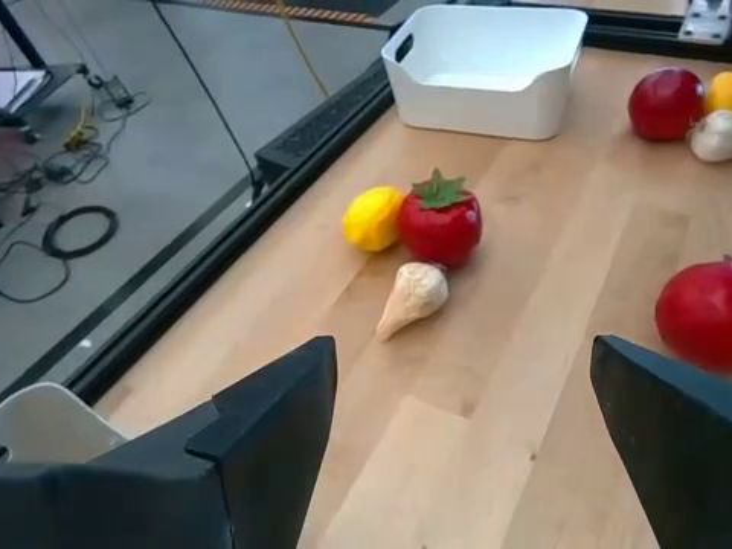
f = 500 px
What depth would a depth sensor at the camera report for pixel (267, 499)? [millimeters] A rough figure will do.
74
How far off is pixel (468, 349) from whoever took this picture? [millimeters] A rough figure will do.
351
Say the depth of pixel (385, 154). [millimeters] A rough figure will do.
535
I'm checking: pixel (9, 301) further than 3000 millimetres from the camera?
no
